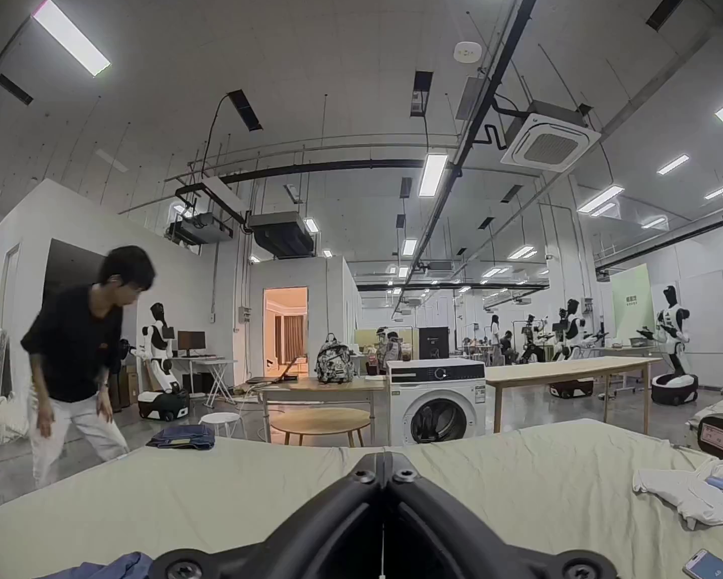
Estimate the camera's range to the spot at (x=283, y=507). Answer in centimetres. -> 55.9 cm
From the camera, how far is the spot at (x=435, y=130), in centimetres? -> 541.6 cm
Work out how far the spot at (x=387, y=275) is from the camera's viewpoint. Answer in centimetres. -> 909.4 cm
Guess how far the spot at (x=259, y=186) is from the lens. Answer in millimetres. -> 6695 mm
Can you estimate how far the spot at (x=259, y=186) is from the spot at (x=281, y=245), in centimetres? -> 181.8 cm
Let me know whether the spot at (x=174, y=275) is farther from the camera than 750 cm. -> no
